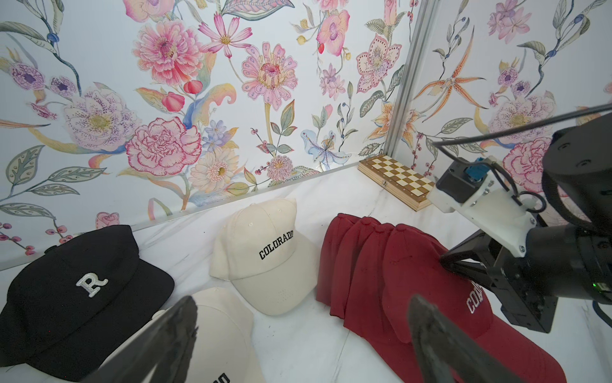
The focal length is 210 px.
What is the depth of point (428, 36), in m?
0.669
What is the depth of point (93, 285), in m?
0.335
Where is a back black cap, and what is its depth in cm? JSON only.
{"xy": [83, 297], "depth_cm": 32.8}
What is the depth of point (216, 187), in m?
0.612
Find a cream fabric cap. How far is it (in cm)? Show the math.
Pixel: (264, 257)
Edges: (228, 220), (316, 284)
Apparent size = √((316 − 228)² + (284 − 220)²) = 109 px
Real size ≈ 20.2 cm
Depth = focal length × real size / apparent size = 210 × 20.2 / 109 = 38.9 cm
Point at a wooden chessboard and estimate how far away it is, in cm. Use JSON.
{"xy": [394, 176], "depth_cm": 66.8}
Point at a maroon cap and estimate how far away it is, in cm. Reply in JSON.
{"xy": [343, 222], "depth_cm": 41.2}
